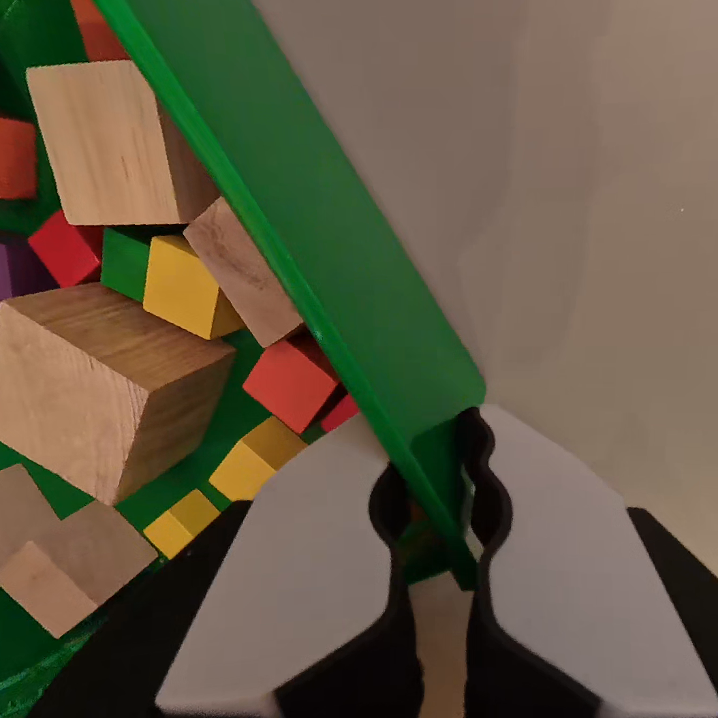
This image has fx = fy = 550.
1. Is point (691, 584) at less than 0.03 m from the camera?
no
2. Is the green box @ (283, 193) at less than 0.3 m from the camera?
yes
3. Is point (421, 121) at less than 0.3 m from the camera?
yes
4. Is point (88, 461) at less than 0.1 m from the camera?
no
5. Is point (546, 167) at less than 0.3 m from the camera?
yes
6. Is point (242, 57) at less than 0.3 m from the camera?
yes
